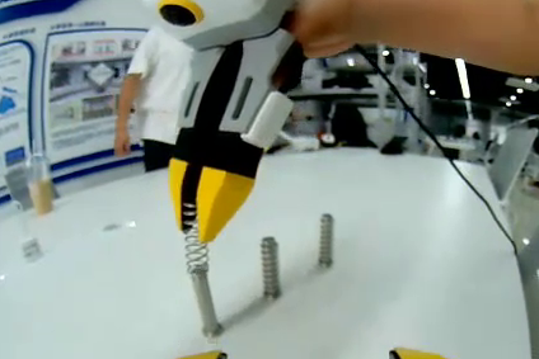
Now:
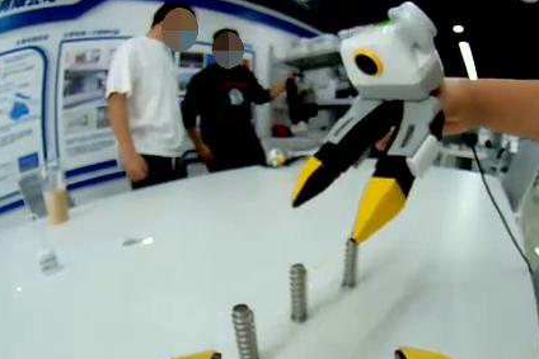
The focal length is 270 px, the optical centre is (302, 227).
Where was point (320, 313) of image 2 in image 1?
[294, 290]
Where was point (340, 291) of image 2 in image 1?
[315, 268]
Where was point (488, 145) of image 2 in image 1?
[476, 136]
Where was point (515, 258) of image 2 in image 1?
[500, 240]
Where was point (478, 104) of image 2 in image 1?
moved
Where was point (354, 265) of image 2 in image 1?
[330, 243]
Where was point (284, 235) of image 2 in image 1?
[263, 217]
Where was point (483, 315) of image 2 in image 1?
[465, 294]
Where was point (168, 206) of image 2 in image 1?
[150, 193]
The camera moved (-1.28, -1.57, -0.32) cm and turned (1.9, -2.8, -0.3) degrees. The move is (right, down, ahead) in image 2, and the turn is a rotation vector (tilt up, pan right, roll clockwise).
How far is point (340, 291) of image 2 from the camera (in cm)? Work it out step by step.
Same point in image 1: (315, 268)
Lens distortion: small
Without the rotation = (315, 268) rotated by (-1.9, 2.8, 0.3) degrees = (328, 277)
Shift in y = 277 − 291 = -14 px
Pixels from centre = 277 − 227 = 50 px
Depth = (focal length × move down − pixels from centre × move ahead) ÷ shift = (270 × (-1.57) − 50 × (-0.32)) ÷ (-14) = (-423.9 − (-16)) ÷ (-14) = -407.9 ÷ (-14) = 29.1 cm
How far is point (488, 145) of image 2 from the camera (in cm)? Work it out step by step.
Same point in image 1: (476, 136)
Lens distortion: too large to triangulate
Depth by eye ≈ 369.5 cm
